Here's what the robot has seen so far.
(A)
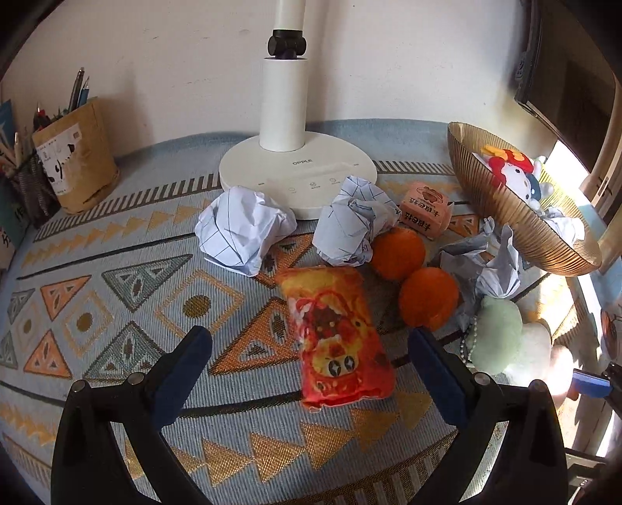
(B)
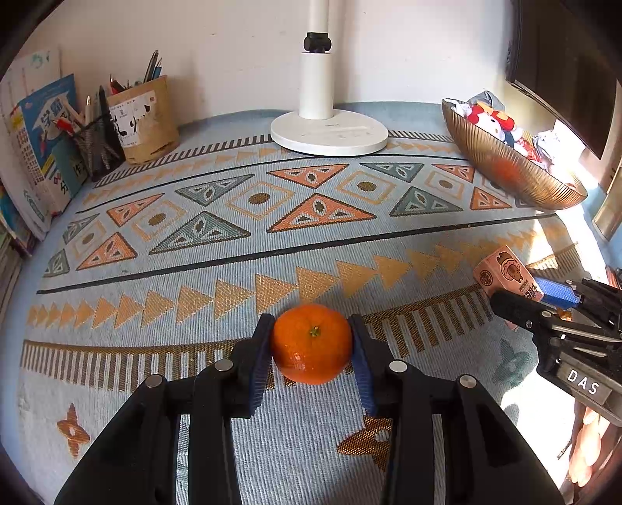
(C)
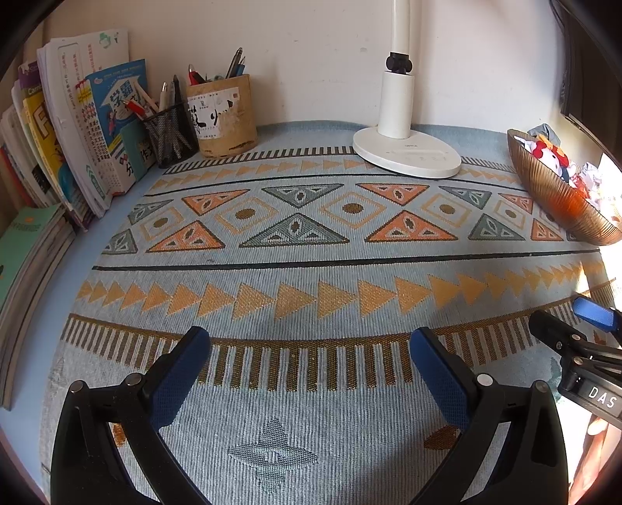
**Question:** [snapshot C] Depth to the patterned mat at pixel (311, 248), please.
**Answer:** It's roughly 18.1 centimeters from the lens.

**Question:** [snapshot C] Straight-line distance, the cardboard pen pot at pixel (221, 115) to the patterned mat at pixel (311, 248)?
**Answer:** Best guess: 23.8 centimeters.

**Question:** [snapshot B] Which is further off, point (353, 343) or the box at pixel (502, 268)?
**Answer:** the box at pixel (502, 268)

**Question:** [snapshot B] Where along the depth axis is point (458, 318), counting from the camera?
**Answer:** Approximately 12.8 centimeters.

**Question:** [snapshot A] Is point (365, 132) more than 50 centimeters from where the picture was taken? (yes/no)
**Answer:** No

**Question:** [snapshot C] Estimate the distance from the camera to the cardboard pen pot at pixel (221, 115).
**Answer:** Roughly 26.6 centimeters.

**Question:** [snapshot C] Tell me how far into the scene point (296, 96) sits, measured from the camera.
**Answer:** About 32.6 centimeters from the camera.

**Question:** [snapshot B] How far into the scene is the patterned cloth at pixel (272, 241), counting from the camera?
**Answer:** Somewhere near 16.9 centimeters.

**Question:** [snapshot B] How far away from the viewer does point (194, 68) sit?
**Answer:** Its depth is about 25.0 centimeters.

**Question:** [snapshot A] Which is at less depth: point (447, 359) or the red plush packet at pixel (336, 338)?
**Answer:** Should be point (447, 359).

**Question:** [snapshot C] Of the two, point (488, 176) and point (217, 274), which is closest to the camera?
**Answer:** Point (217, 274), I think.

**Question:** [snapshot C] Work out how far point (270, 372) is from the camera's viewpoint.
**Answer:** About 12.0 centimeters from the camera.

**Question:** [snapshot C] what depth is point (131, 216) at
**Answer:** The camera is 24.0 centimeters from point (131, 216).

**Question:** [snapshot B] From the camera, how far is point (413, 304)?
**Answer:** 13.6 centimeters, roughly.

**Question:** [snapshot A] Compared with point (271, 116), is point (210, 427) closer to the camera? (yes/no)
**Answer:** Yes

